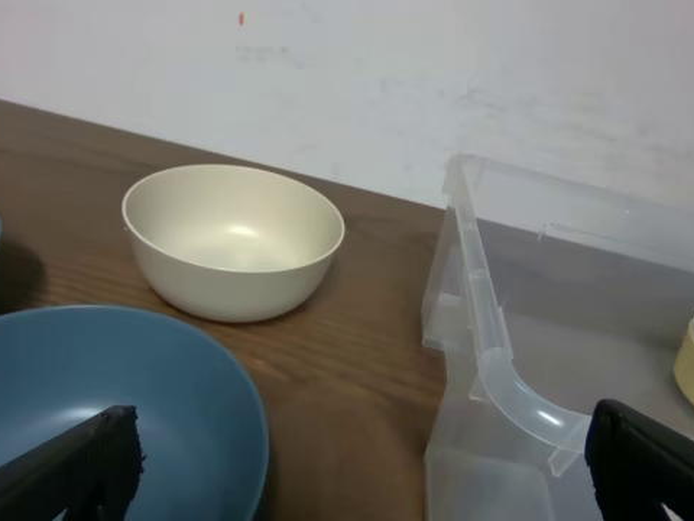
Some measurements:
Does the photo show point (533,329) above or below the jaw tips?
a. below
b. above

b.

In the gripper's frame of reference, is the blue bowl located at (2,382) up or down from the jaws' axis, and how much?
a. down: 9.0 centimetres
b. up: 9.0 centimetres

a.

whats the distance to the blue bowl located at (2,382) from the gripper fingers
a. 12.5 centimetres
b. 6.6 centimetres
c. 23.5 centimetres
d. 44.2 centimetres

c.

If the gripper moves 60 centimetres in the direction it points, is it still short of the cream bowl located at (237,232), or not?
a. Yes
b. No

b.

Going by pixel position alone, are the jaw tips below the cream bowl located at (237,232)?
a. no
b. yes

b.

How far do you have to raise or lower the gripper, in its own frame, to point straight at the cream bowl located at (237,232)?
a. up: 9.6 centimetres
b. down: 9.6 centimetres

b.

